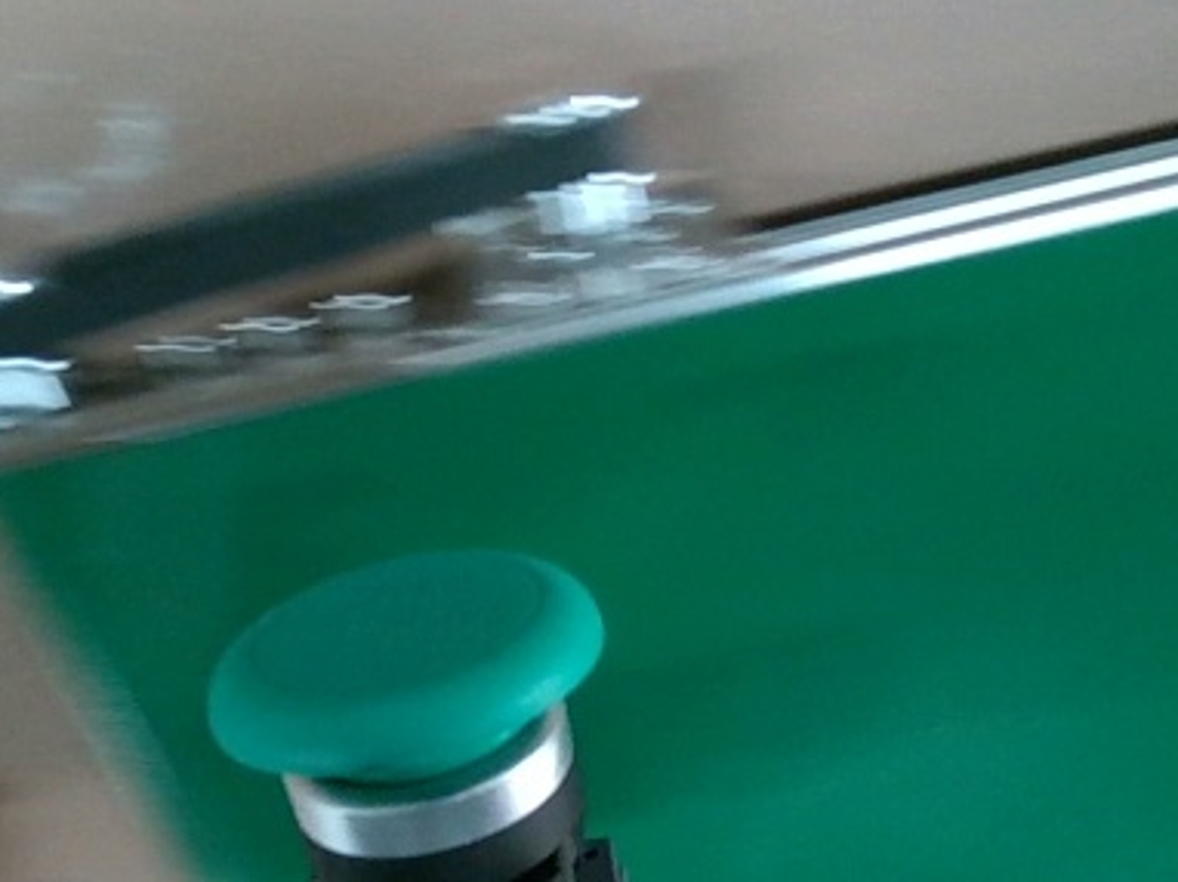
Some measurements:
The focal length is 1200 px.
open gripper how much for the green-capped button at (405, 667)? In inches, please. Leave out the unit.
1.6
